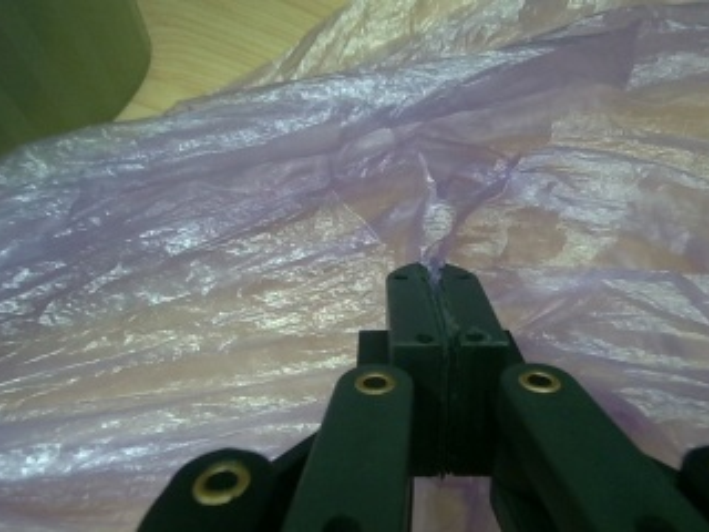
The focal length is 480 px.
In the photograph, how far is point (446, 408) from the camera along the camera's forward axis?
3.08 inches

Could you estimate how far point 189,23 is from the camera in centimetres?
23.9

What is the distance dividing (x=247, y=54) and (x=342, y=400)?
200 mm

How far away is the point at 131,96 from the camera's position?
213 millimetres

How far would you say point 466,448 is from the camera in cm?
7.9

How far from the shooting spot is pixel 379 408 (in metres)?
0.064

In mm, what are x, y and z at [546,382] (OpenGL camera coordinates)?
(29, -17, -70)

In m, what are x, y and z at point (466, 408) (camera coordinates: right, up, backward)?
(0.018, -0.023, -0.078)

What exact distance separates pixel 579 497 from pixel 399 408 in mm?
24

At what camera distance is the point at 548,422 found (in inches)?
2.38

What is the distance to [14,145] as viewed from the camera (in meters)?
0.187

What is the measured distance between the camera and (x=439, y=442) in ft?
0.259

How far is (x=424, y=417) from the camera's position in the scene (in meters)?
0.078

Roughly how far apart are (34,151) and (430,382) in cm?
18.5

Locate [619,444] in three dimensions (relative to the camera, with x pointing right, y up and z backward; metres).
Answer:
(0.032, -0.021, -0.055)
